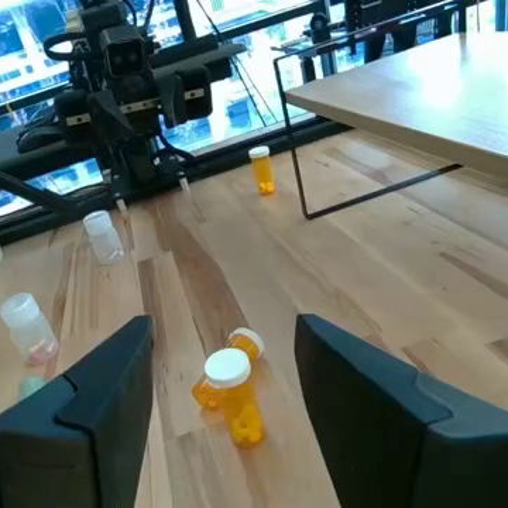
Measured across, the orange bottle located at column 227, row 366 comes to 22 mm.
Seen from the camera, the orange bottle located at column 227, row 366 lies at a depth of 267 mm.
